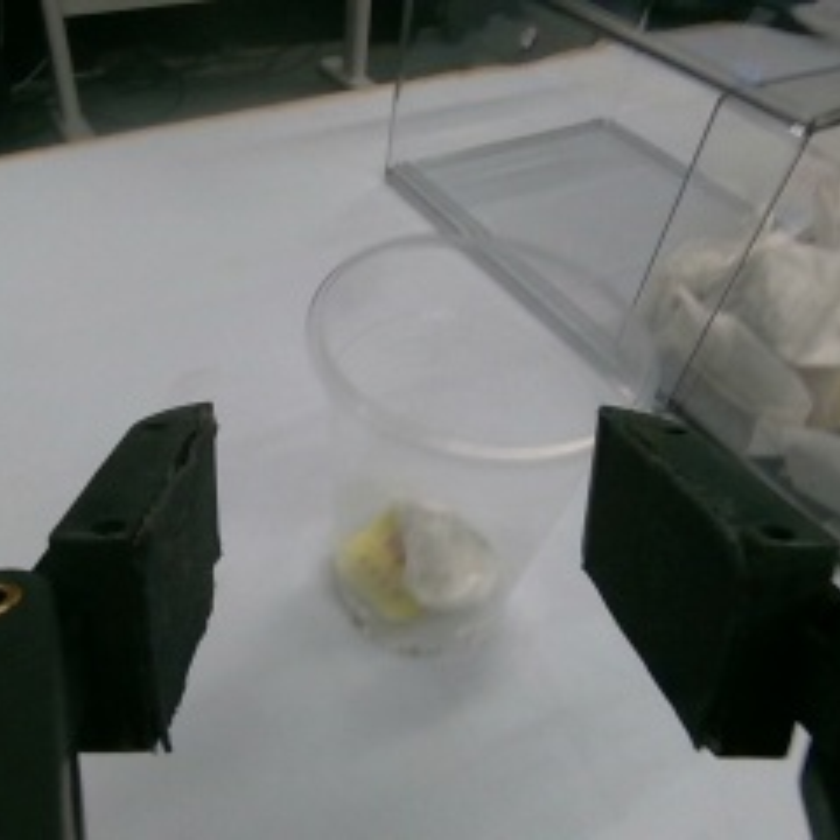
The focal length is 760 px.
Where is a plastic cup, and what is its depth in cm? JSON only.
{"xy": [470, 372], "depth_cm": 19.6}
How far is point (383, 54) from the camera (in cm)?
204.8
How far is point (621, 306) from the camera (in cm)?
16.5
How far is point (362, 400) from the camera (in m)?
0.138
